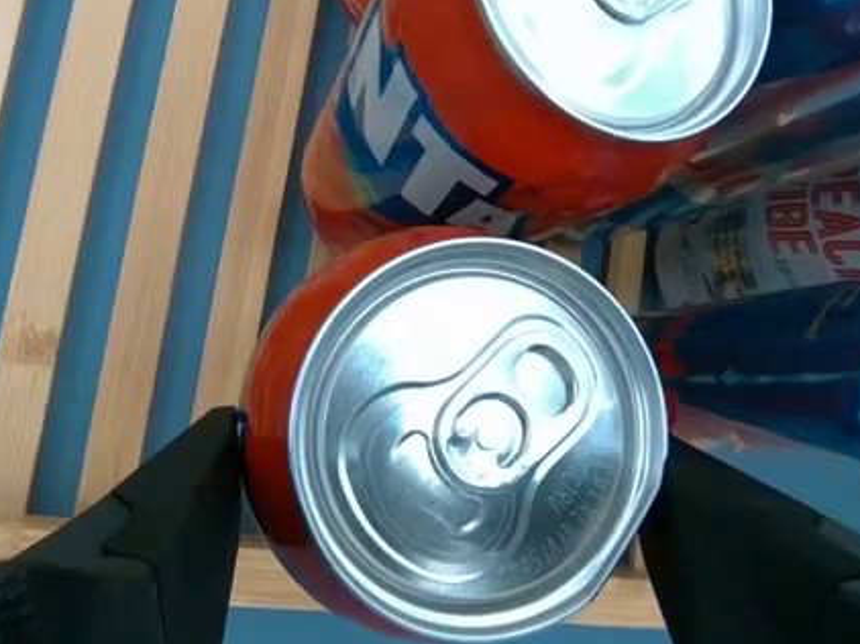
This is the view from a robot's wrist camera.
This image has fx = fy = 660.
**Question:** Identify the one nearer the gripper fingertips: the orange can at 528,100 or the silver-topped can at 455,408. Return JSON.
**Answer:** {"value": "silver-topped can"}

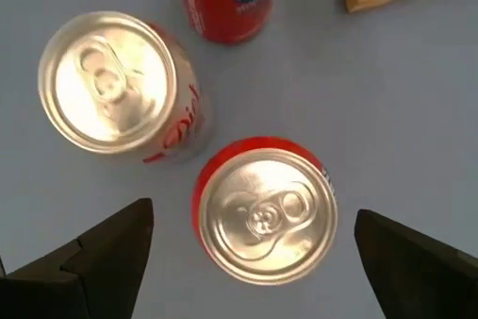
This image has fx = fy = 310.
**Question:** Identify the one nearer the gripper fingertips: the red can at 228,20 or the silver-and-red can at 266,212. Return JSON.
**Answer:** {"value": "silver-and-red can"}

